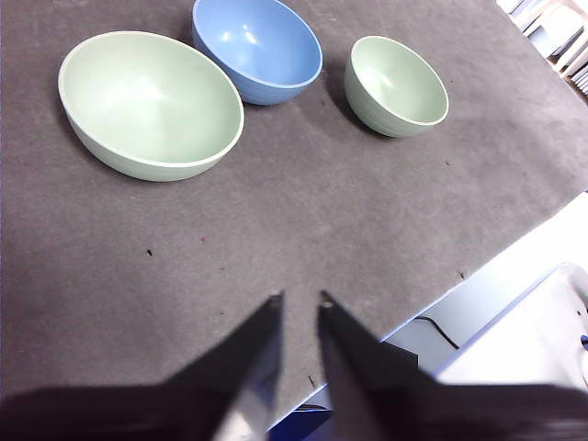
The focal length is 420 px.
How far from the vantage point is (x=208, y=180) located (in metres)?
0.375

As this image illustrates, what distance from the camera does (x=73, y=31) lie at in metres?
0.392

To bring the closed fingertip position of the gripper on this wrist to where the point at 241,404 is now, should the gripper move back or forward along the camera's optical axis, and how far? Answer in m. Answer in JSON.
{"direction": "back", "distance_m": 0.054}

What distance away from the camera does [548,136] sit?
2.342 feet

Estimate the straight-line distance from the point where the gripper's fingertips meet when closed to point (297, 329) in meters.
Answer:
0.214

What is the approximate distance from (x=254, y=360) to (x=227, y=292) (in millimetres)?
246

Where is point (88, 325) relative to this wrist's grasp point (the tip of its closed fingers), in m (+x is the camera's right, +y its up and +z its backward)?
(-0.139, -0.042, -0.143)

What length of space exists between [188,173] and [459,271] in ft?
0.999

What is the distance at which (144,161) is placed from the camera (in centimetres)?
29.4

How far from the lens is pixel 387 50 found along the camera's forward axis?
0.542 meters

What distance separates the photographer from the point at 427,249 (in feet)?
1.480

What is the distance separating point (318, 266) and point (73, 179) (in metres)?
0.211

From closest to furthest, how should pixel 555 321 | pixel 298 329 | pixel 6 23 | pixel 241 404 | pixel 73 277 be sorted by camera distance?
pixel 241 404
pixel 73 277
pixel 298 329
pixel 6 23
pixel 555 321

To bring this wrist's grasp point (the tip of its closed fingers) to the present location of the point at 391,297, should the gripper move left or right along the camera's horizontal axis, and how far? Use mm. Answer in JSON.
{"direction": "right", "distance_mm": 87}

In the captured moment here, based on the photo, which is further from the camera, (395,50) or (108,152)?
(395,50)

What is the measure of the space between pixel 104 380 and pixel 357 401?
0.775 feet

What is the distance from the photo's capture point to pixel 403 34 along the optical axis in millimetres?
675

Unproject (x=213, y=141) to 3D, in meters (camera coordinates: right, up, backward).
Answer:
(-0.076, 0.069, -0.364)

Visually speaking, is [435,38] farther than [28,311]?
Yes

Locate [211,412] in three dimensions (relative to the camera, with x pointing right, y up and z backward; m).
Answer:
(-0.013, -0.028, -0.062)

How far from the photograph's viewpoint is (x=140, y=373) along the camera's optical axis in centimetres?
27.4

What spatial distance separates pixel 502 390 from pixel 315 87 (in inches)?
19.30

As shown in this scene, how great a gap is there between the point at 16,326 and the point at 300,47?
0.375 m

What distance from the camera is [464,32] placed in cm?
78.1

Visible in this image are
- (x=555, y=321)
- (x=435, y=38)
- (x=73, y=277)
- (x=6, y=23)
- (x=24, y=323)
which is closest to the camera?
(x=24, y=323)

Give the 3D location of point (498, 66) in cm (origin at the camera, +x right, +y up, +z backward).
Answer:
(36.2, 28.3, -76.8)

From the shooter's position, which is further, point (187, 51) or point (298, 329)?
point (187, 51)
